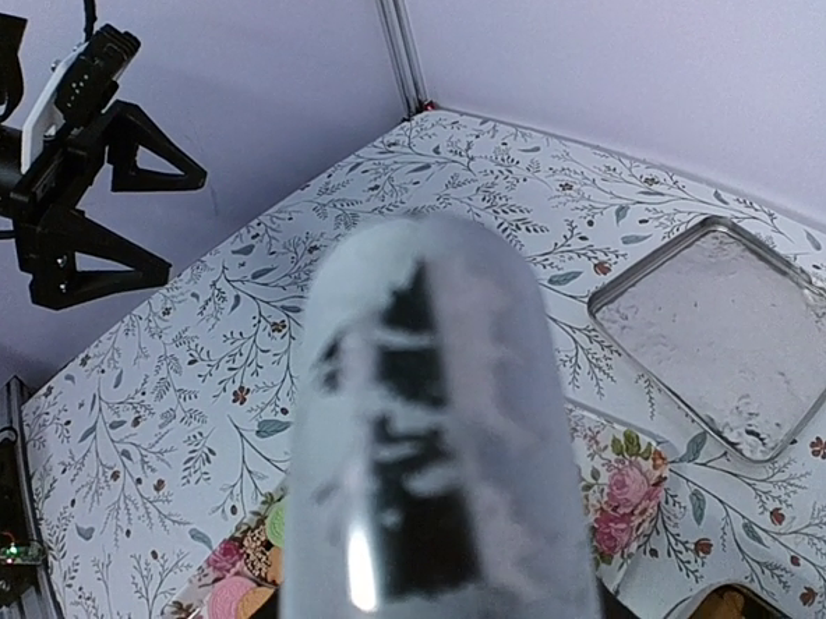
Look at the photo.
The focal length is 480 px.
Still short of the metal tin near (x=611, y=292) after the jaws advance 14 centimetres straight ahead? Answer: yes
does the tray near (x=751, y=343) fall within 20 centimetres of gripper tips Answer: no
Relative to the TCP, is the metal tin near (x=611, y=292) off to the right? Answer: yes
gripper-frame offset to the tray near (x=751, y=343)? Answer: 23.7 centimetres right / 8.1 centimetres down / 18.5 centimetres forward
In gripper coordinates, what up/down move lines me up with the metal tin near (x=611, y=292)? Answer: 7.5 centimetres down
